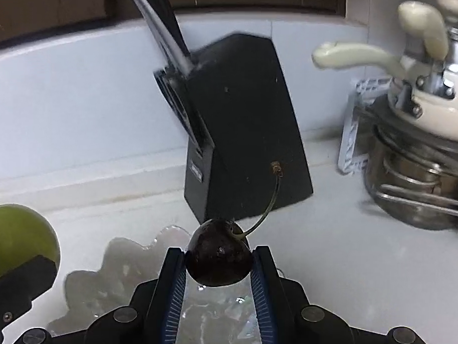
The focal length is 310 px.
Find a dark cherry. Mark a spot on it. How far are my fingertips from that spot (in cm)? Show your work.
Where the fingertips would meet: pixel (219, 259), depth ≈ 12.9 cm
Dark cherry: pixel (217, 256), depth ≈ 11.1 cm
Ahead = object depth - fingertip depth = 11.1 - 12.9 = -1.8 cm
Right of the fingertips ≈ -0.1 cm
Down from the fingertips ≈ -0.7 cm
Distance = sqrt(ahead^2 + right^2 + down^2) = sqrt((-1.8)^2 + (-0.1)^2 + (-0.7)^2) = 1.9 cm
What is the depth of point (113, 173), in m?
0.436
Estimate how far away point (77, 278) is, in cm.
24.9
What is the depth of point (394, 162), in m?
0.367
